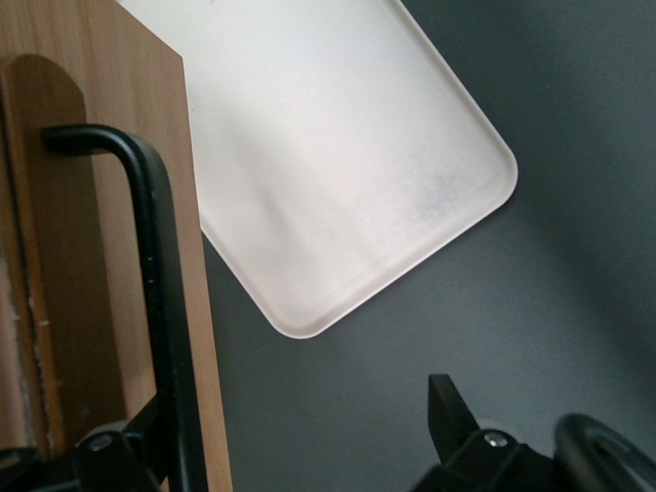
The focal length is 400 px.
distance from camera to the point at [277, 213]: 378 millimetres
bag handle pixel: bag handle not visible
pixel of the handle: [158, 297]
